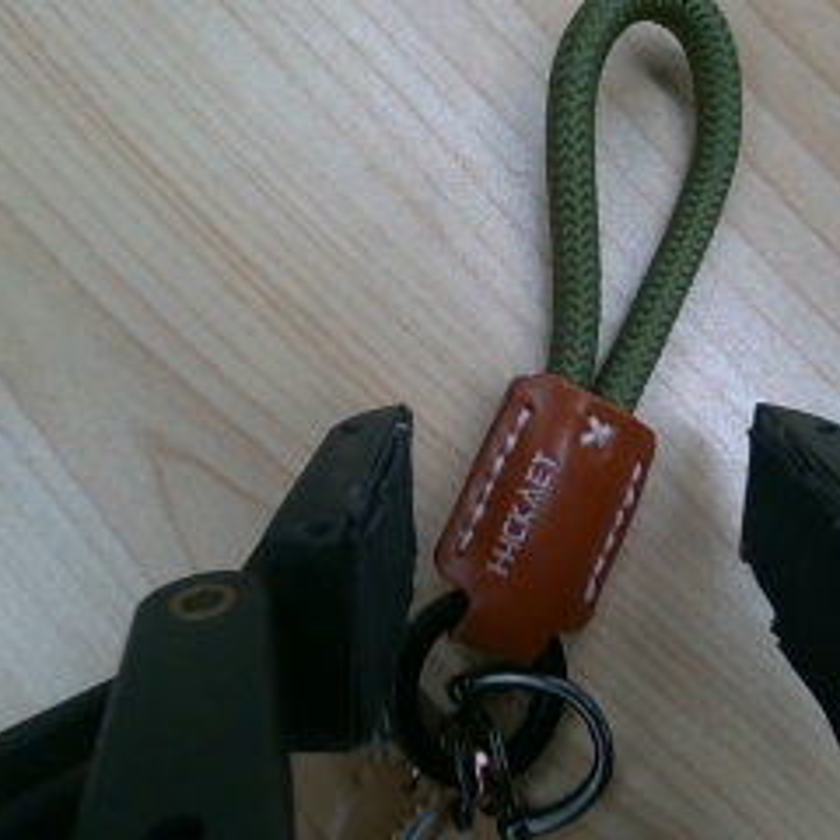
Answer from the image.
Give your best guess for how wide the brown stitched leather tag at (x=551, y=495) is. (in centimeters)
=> 2.4 centimeters
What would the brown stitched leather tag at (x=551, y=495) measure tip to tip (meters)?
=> It measures roughly 0.039 meters.
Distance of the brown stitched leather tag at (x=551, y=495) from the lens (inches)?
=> It's about 4.2 inches away.
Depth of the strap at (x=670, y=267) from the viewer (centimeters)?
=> About 11.6 centimeters from the camera.
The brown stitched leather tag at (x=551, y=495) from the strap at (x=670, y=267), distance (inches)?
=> approx 1.6 inches
